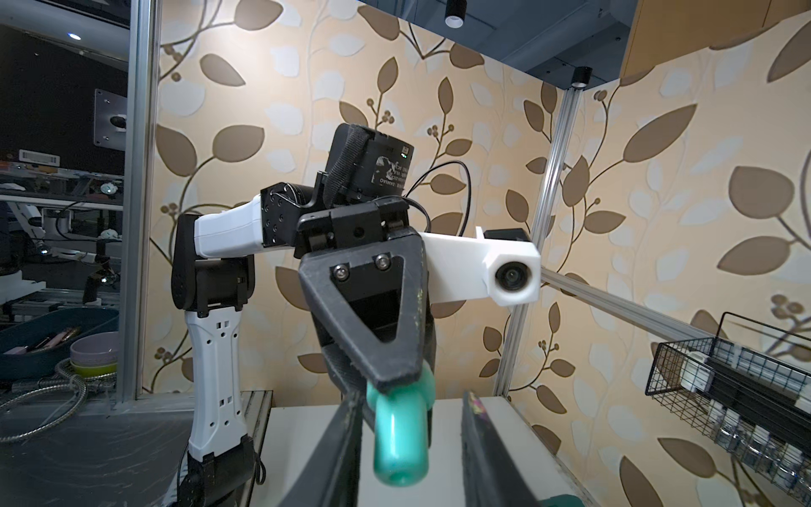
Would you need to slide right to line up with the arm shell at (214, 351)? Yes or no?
No

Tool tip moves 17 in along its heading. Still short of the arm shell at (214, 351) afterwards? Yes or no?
No

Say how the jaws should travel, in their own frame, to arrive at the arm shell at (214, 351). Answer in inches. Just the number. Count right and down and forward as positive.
(-11.7, 8.9, 9.7)

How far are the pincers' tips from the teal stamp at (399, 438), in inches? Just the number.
0.4

